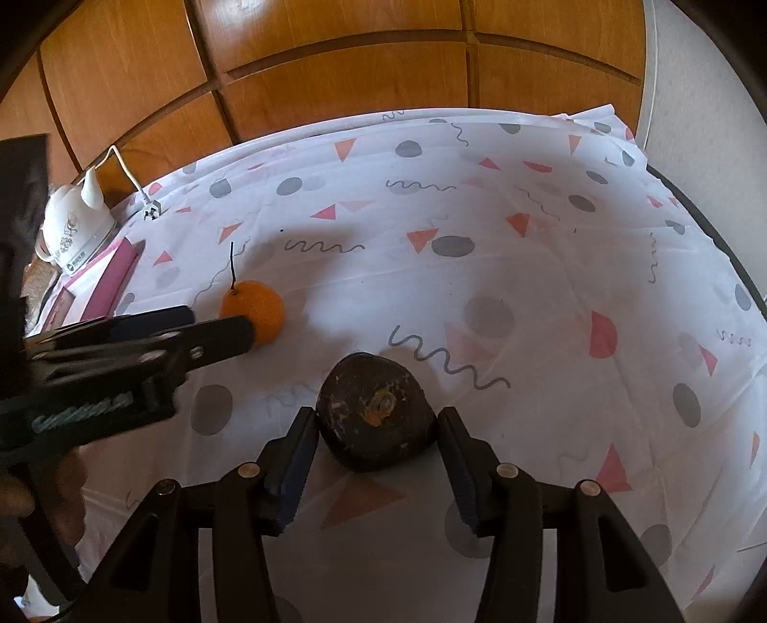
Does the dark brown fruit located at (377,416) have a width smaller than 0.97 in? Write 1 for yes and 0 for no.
0
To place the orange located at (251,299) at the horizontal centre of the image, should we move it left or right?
Right.
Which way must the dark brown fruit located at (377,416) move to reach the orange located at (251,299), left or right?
Left.
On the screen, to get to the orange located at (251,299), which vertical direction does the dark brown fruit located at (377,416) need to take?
Up.
